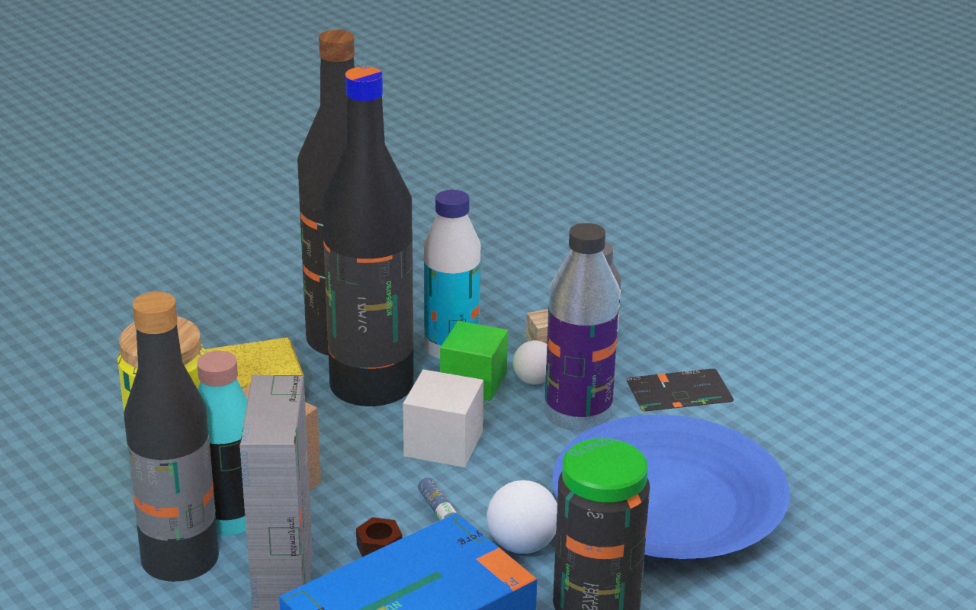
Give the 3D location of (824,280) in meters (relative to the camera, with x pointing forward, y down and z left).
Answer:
(1.699, -0.025, -0.338)

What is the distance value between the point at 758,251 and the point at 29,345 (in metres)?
0.732

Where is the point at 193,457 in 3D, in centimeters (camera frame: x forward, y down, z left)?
(124.4, 11.2, 21.6)

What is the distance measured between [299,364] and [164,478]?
27.2 cm

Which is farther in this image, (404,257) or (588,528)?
(404,257)

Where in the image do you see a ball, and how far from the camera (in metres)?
(522, 517), 1.294 metres

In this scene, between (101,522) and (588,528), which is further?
(101,522)

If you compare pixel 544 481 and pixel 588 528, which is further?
pixel 544 481

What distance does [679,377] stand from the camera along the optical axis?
1542 mm

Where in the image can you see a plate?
(699, 484)

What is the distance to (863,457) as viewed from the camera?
1444 millimetres

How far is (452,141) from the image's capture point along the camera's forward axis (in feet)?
6.427

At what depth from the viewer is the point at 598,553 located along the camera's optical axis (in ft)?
3.958

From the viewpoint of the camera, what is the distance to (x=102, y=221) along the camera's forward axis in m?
1.782

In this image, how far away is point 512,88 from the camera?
6.858ft

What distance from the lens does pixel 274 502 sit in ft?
3.906

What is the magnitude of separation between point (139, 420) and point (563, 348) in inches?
15.01

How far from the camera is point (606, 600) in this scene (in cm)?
122.9

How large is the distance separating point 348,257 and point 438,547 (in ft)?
0.973
